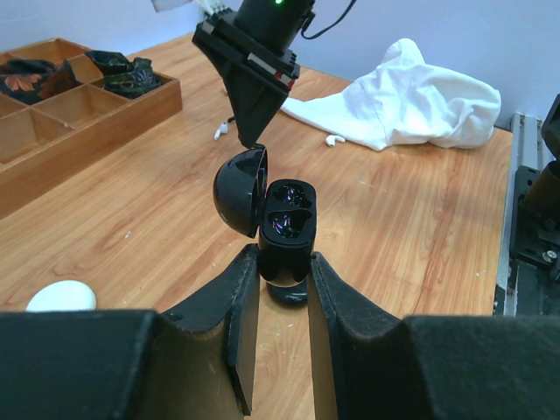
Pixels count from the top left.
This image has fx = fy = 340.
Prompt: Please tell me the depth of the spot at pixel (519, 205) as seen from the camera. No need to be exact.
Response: 43cm

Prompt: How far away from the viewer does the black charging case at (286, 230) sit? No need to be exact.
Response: 12cm

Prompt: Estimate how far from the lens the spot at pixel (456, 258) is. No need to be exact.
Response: 37cm

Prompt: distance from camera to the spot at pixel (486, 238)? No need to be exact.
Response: 40cm

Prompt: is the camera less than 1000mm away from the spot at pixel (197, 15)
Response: yep

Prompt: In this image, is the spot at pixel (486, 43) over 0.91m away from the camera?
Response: nope

